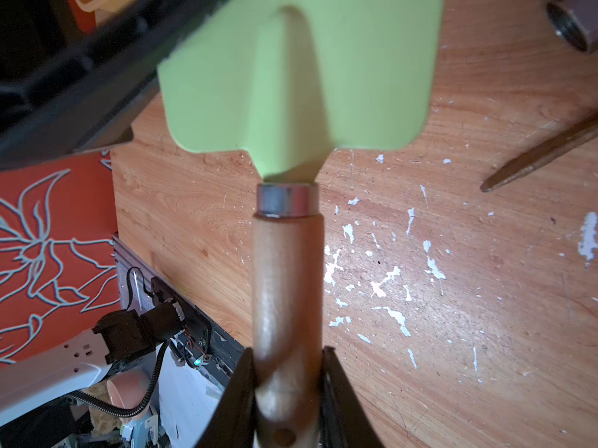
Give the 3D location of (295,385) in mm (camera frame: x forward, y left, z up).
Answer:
(70, 1, -41)

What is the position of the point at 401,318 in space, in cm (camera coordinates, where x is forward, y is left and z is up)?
(24.6, -9.8, -8.4)

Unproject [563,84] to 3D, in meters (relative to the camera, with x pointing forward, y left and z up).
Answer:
(0.157, -0.159, 0.078)

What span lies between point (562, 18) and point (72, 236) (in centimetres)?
82.3

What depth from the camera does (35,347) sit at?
584 mm

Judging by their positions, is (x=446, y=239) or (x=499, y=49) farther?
(x=446, y=239)

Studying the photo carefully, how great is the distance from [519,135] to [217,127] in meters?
0.201

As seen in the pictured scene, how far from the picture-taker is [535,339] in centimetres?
19.3

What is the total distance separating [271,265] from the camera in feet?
0.217

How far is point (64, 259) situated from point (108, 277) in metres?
0.116

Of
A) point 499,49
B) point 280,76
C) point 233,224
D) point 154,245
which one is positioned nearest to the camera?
point 280,76

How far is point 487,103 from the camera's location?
17.7cm

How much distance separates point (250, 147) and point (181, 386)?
691 millimetres

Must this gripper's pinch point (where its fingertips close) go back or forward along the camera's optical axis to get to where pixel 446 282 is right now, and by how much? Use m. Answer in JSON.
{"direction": "forward", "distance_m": 0.121}

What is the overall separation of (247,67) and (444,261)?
0.699 feet

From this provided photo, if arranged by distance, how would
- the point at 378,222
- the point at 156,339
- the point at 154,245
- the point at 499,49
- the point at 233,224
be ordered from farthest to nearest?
the point at 154,245 > the point at 156,339 > the point at 233,224 > the point at 378,222 > the point at 499,49

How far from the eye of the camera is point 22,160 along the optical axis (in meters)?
0.065

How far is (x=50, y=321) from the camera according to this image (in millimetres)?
592

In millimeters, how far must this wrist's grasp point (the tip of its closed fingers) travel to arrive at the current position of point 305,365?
29

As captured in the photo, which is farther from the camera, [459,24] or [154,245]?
[154,245]

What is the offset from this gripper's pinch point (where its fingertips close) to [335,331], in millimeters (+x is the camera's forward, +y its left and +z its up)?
(198, -44, -66)

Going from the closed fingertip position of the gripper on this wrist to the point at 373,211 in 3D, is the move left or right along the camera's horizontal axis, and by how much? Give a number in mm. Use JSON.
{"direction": "right", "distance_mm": 73}

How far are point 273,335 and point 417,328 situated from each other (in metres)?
0.216

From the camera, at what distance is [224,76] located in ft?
0.211

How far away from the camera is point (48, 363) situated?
1.036 ft

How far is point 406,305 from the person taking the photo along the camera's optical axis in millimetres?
241
